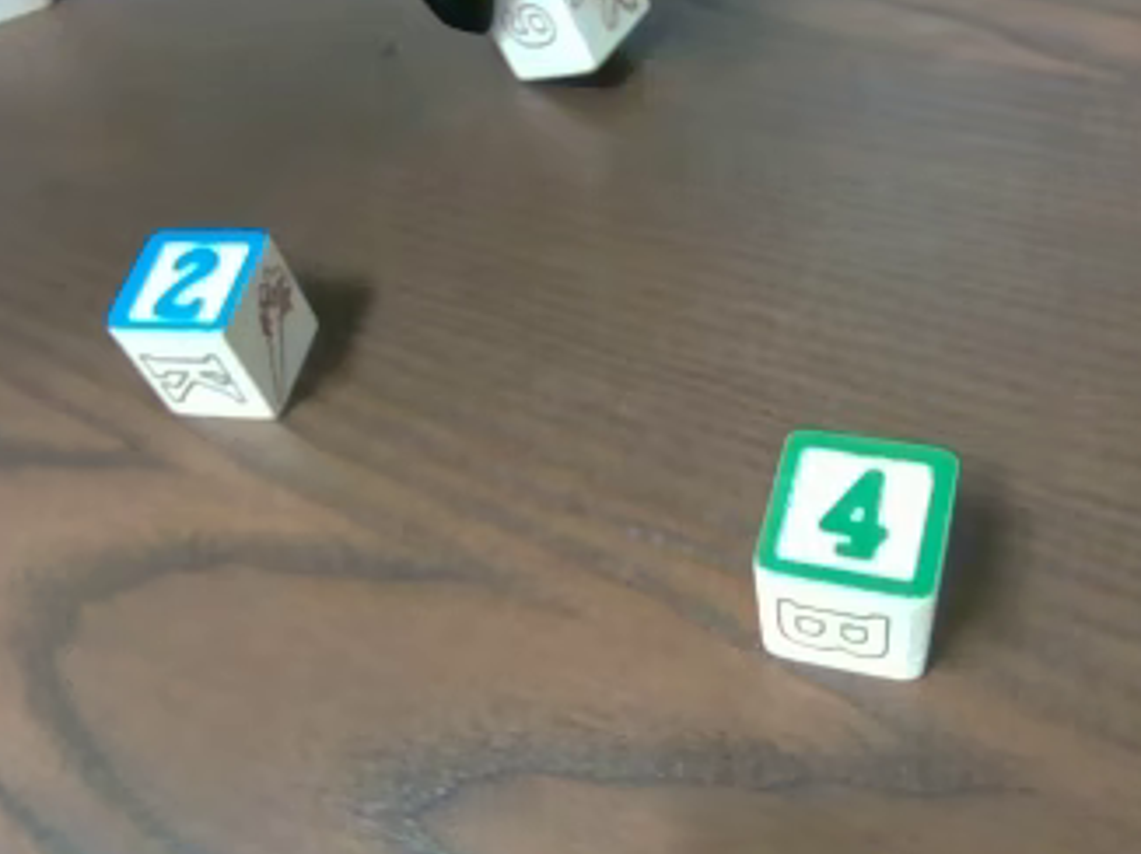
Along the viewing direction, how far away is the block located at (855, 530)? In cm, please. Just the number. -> 18.7
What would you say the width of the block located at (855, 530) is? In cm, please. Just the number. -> 2.9
